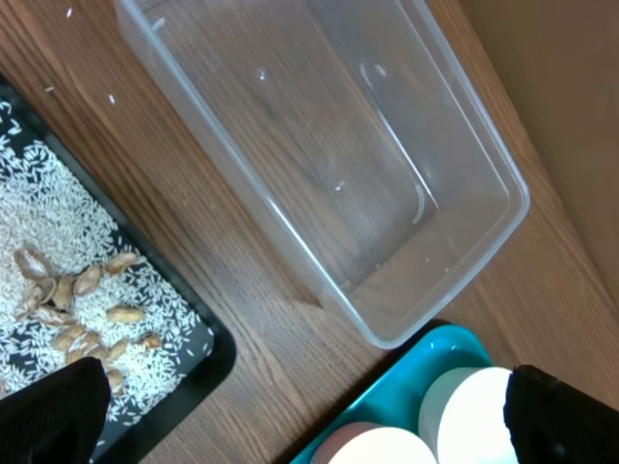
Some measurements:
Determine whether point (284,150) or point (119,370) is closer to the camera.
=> Closer: point (119,370)
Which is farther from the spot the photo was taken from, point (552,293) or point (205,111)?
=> I'd go with point (552,293).
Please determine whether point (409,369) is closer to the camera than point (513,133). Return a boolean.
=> True
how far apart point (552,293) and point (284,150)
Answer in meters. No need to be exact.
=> Approximately 0.36 m.
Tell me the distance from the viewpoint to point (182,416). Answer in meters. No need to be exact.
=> The depth is 0.31 m.
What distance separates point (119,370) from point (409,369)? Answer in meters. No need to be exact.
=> About 0.26 m apart.
